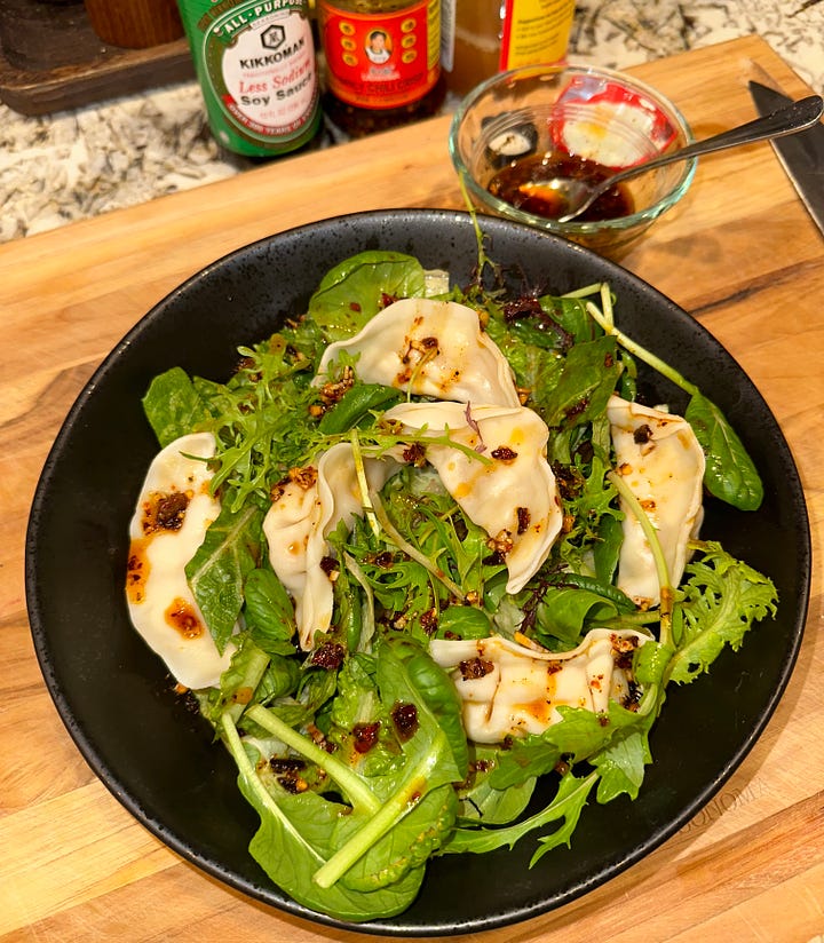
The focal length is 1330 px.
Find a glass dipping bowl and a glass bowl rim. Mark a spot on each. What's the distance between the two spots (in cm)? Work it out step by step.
Glass dipping bowl: at (577, 137), depth ≈ 59.1 cm
Glass bowl rim: at (572, 224), depth ≈ 52.3 cm
Difference across the image ≈ 5.2 cm
Depth difference = 59.1 - 52.3 = 6.8 cm
Straight-line distance = √(difference across the image² + depth difference²) = √(5.2² + 6.8²) = 8.6 cm
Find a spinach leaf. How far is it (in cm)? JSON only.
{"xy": [308, 847], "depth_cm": 41.3}
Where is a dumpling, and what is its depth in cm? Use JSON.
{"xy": [169, 556], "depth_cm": 47.0}
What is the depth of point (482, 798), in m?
0.43
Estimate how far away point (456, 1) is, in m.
0.60
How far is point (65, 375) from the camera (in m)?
0.54
